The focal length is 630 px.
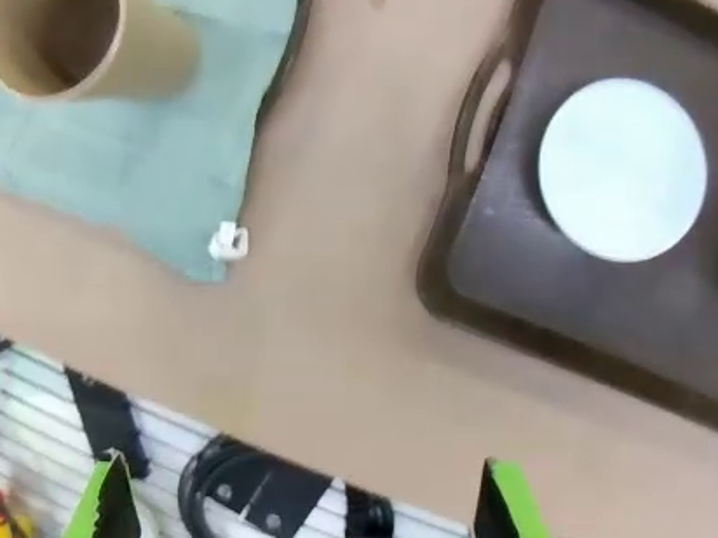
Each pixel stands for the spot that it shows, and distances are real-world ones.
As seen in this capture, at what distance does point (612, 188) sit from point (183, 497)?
0.535m

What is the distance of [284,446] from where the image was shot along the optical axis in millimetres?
485

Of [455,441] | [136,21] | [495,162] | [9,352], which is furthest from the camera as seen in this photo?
[9,352]

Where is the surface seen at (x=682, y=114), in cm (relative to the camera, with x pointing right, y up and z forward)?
(20.8, 10.1, 36.3)

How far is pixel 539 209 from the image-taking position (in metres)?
0.434

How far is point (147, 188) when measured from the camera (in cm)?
43.7

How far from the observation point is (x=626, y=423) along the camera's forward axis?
0.461 m

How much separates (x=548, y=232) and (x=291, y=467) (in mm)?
364

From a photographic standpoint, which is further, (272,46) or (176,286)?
(176,286)

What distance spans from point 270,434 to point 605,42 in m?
0.389

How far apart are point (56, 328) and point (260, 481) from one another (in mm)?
278

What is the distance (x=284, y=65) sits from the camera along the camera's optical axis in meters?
0.425

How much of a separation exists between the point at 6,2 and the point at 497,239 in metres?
0.346

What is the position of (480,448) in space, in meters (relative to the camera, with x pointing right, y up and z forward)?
(0.096, -0.138, 0.474)

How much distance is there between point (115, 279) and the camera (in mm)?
471

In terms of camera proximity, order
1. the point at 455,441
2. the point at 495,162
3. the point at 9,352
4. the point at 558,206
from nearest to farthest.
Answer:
the point at 558,206, the point at 495,162, the point at 455,441, the point at 9,352

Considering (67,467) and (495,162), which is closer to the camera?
(495,162)

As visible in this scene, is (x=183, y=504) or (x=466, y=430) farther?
(x=183, y=504)

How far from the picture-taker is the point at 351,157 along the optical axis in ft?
1.448

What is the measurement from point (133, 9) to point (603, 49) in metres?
0.312

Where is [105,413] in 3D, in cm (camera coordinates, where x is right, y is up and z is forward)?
(-27.5, -15.6, 63.7)

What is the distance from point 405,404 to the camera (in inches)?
18.56

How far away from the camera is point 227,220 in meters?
0.435
